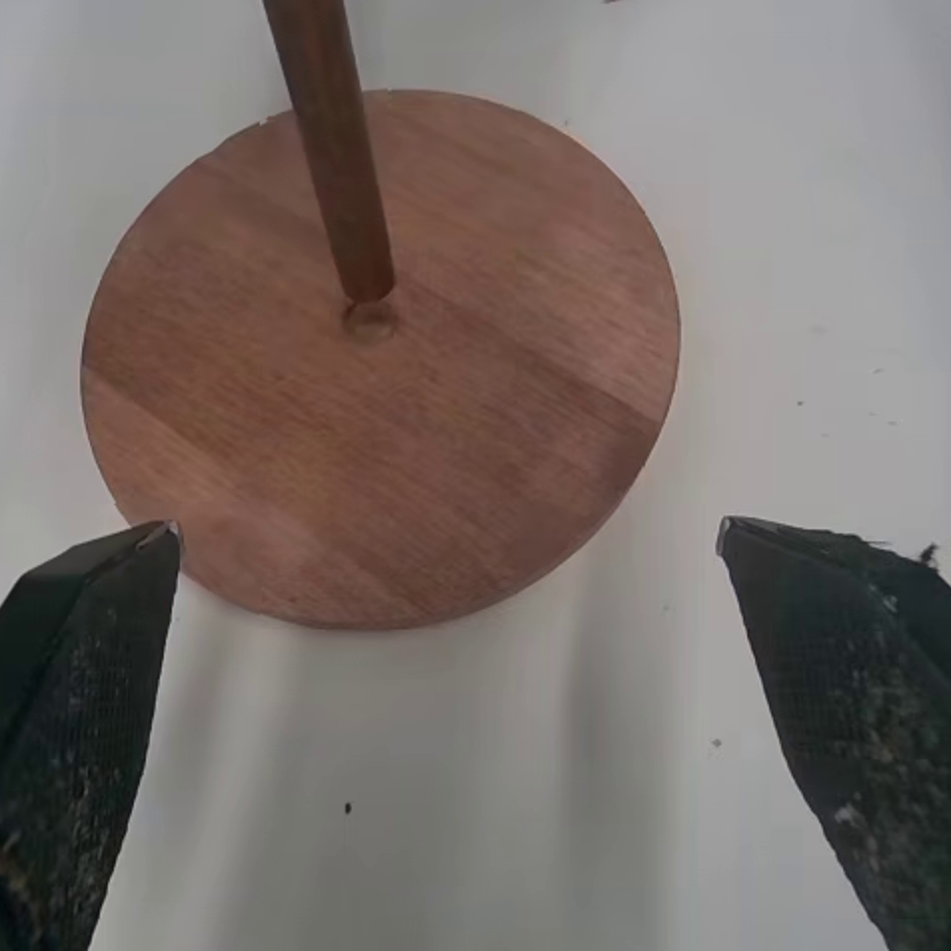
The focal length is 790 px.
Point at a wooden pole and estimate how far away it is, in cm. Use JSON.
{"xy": [310, 20], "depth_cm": 11.1}
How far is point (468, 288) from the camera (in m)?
0.186
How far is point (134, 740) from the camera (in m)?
0.086
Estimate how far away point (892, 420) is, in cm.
17.2
